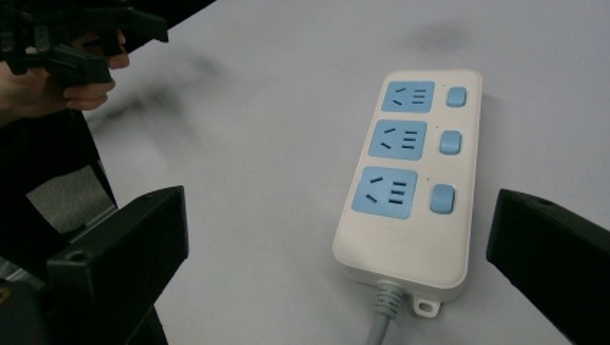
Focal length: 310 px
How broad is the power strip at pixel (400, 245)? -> My estimate is 7.0 centimeters.
